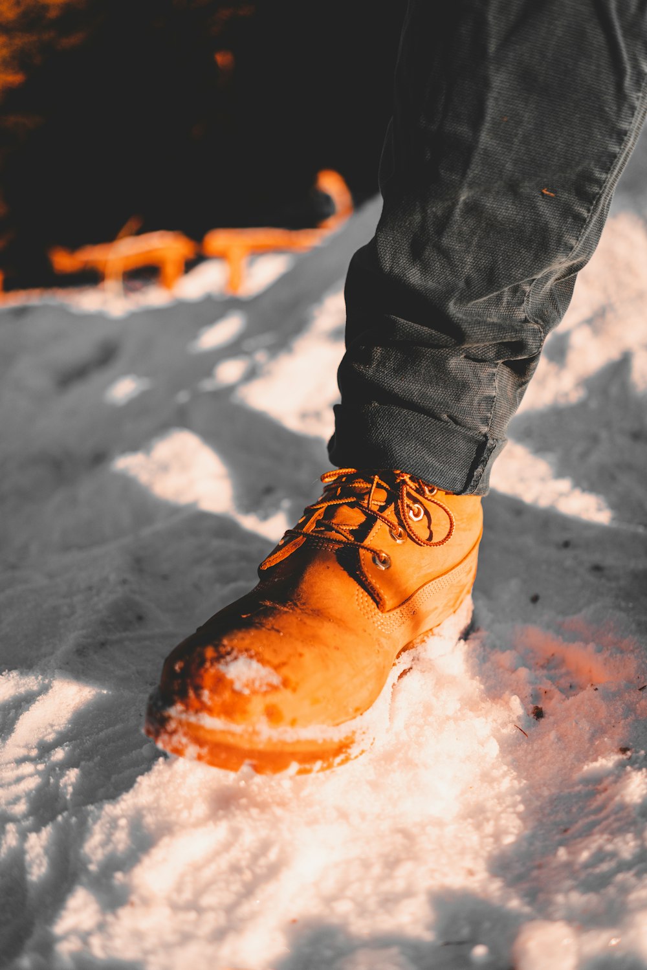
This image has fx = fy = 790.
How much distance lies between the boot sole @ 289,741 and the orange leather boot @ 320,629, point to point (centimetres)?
9.1 cm
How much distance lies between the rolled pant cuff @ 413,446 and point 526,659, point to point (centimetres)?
23.2 cm
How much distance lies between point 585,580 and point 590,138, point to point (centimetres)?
45.5 cm
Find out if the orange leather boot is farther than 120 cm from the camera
no
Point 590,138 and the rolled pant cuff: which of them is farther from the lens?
the rolled pant cuff
